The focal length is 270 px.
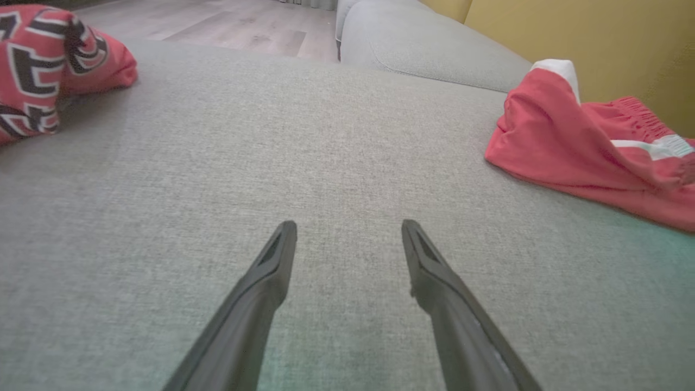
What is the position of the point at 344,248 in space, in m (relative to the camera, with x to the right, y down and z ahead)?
(-0.002, 0.021, 0.135)

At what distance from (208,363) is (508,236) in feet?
0.538

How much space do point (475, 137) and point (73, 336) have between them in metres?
0.279

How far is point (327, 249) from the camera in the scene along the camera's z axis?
0.437 feet

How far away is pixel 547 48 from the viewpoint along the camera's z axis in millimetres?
811

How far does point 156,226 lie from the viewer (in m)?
0.127

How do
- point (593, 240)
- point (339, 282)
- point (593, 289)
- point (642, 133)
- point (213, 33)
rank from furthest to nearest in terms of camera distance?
point (213, 33) > point (642, 133) > point (593, 240) > point (593, 289) > point (339, 282)

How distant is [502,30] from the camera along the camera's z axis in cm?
105.0

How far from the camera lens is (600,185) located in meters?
0.186

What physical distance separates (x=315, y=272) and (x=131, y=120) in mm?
170

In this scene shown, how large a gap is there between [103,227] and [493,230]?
207 millimetres

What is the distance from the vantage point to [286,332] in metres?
0.107

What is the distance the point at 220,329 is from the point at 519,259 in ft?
0.507

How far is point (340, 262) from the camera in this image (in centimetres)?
13.0

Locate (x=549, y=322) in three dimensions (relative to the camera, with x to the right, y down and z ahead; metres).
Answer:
(0.100, 0.057, 0.128)

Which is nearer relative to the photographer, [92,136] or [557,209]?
[92,136]

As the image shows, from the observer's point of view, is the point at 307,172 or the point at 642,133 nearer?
the point at 307,172

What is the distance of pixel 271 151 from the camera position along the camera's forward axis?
0.175 meters

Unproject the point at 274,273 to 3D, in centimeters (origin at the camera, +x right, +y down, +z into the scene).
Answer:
(-2.1, 1.9, 7.8)

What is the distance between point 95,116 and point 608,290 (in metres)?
0.343

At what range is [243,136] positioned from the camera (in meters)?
0.182

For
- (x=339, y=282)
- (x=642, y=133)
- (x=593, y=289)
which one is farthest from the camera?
(x=642, y=133)
